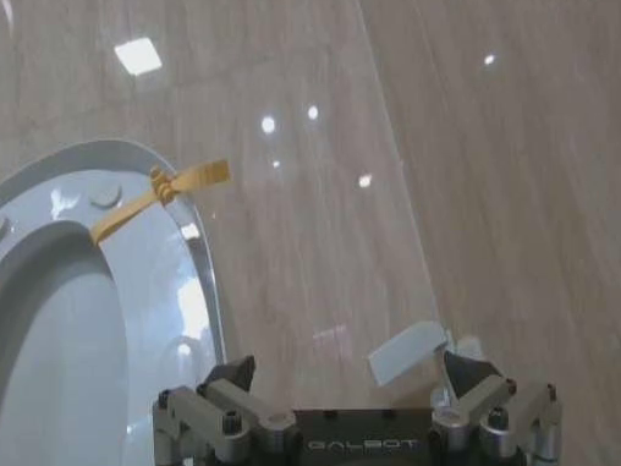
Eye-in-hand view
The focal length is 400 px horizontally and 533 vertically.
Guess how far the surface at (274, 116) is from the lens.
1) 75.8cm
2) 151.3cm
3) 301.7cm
1
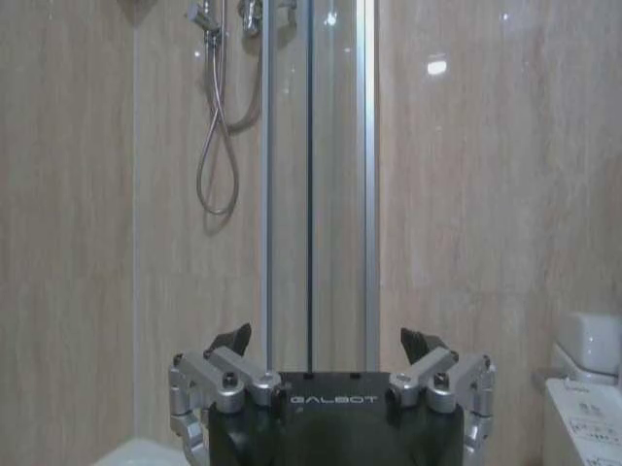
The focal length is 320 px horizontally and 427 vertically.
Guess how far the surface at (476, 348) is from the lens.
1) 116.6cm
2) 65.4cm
2
